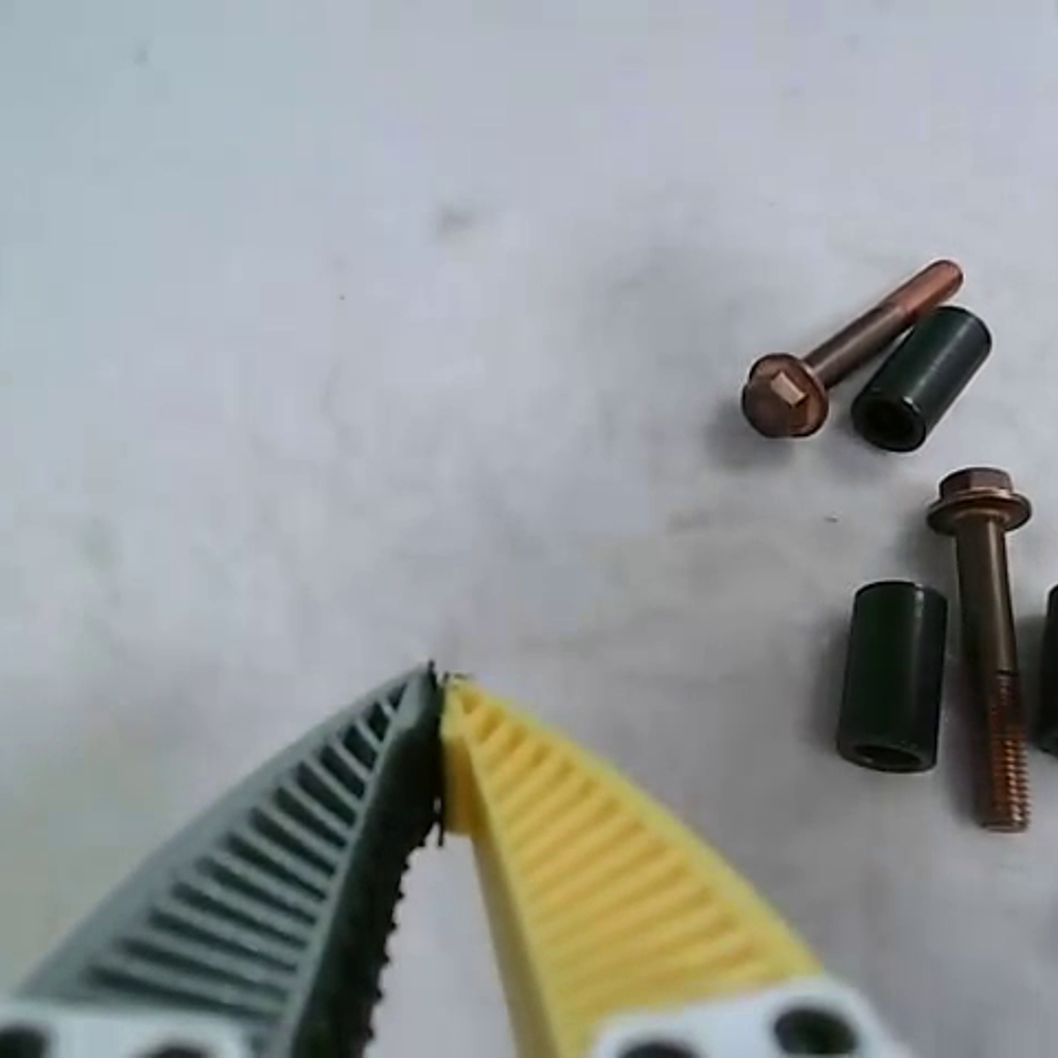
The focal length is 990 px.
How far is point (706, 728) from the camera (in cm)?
19.9
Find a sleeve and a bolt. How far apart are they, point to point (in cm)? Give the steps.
Sleeve: at (922, 380), depth ≈ 22.3 cm
Bolt: at (849, 353), depth ≈ 23.2 cm
Offset across the image ≈ 1.5 cm
Depth offset = 23.2 - 22.3 = 0.9 cm
Distance = √(offset across the image² + depth offset²) = √(1.5² + 0.9²) = 1.7 cm
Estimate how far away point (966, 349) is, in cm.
22.9
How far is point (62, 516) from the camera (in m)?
0.212
